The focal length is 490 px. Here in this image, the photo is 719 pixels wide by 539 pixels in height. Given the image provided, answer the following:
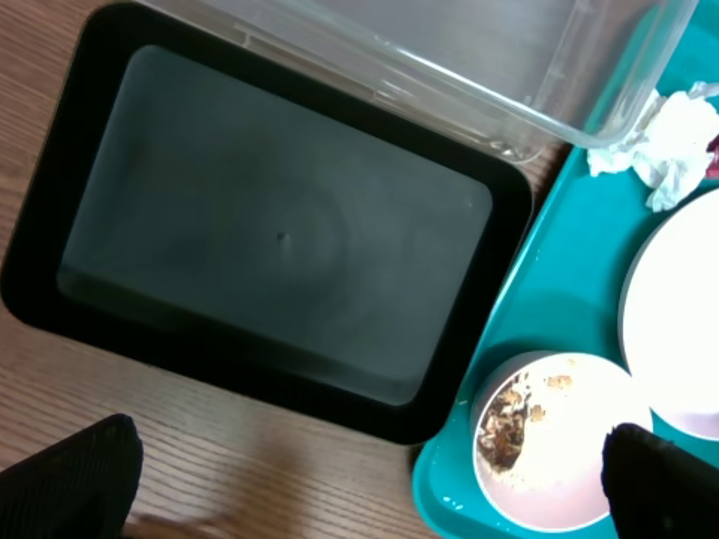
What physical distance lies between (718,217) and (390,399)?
26.3cm

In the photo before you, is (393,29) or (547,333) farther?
(547,333)

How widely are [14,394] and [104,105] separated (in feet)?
0.63

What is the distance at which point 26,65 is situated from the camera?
0.30 metres

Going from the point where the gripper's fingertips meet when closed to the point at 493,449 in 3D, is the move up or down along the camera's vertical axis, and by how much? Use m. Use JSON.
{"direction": "down", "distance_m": 0.088}

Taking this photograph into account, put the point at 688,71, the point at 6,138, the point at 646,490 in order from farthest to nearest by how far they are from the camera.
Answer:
the point at 688,71 → the point at 6,138 → the point at 646,490

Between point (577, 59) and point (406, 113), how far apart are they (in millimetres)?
122

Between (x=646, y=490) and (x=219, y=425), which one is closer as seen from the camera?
(x=646, y=490)

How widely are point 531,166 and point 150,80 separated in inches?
9.83

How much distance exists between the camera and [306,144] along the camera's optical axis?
313 millimetres

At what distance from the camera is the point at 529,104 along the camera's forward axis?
323 millimetres

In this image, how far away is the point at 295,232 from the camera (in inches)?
12.56

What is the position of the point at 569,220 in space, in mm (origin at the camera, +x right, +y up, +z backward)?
(147, 34, -334)

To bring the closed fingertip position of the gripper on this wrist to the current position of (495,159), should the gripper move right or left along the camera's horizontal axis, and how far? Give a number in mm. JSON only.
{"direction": "right", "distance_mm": 80}

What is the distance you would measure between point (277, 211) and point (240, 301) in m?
0.06

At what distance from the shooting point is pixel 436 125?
321 millimetres

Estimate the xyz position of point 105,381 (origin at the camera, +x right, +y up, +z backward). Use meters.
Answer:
(-0.166, -0.073, -0.321)

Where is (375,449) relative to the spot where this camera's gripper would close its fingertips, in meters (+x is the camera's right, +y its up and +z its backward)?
(0.009, -0.093, -0.247)

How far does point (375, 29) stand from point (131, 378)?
276 millimetres

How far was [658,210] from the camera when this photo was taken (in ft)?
1.08

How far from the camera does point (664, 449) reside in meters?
0.08

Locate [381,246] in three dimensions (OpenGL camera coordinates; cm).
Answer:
(1.5, 1.5, -32.5)

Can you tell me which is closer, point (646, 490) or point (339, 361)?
point (646, 490)

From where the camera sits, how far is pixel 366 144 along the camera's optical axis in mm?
315

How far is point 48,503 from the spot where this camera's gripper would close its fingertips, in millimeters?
53

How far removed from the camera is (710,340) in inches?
13.74

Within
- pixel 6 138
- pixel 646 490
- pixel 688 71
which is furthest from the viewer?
pixel 688 71
